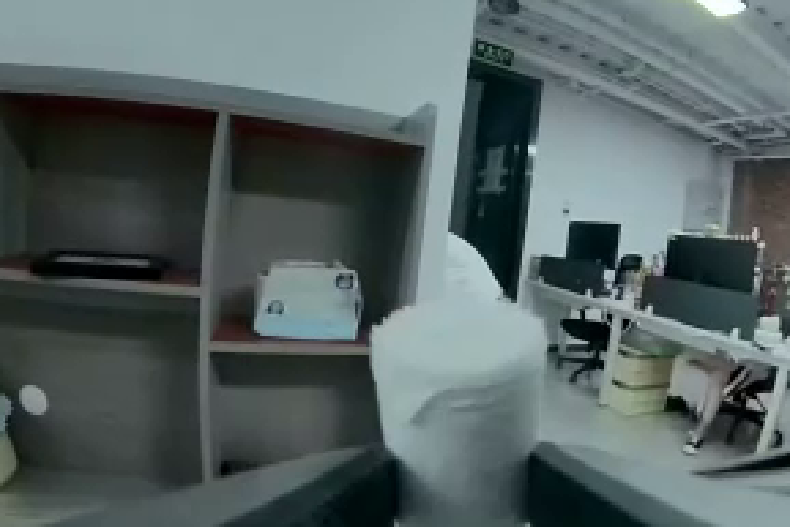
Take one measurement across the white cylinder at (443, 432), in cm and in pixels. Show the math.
True span ≈ 3.7 cm
Endpoints: (384, 432), (537, 432)
Apparent span = 537 - 384 = 153 px
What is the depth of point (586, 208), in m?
4.101
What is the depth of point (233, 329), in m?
0.504
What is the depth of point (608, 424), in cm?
256.2
